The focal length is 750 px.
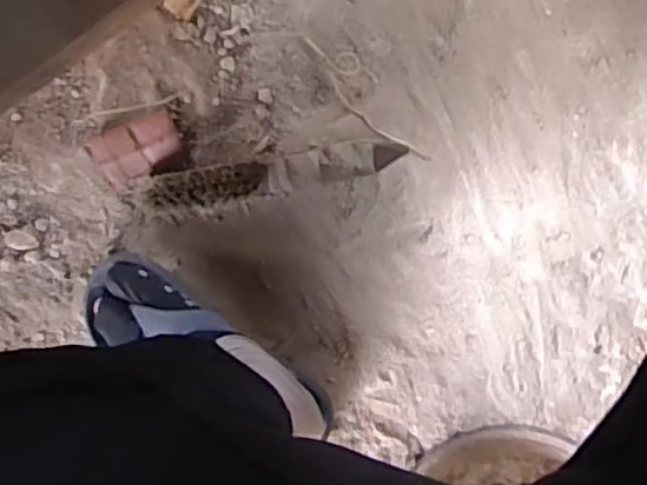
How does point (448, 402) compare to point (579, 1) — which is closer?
point (579, 1)

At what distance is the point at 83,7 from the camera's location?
0.426m

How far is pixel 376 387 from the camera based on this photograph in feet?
2.288

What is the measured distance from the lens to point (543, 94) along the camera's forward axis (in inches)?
25.42

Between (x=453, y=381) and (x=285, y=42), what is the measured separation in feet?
1.113

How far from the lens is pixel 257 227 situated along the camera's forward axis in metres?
0.679

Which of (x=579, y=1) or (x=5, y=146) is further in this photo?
(x=5, y=146)

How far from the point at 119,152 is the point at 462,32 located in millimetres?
315

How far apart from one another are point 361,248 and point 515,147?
162 mm

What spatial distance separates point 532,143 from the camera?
0.657 meters

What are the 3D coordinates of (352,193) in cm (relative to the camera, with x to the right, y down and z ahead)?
(2.6, -4.3, 66.5)

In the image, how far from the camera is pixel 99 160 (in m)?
0.670

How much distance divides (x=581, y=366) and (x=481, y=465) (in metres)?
0.138

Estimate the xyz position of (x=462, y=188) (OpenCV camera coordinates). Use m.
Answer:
(0.123, -0.047, 0.667)

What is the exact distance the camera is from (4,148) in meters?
0.685

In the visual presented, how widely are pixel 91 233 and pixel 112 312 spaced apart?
0.268 ft

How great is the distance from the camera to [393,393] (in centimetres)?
69.8

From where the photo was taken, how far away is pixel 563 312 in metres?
0.682

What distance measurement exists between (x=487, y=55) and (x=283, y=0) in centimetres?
18.2

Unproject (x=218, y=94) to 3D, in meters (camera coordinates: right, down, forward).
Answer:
(-0.092, -0.130, 0.661)
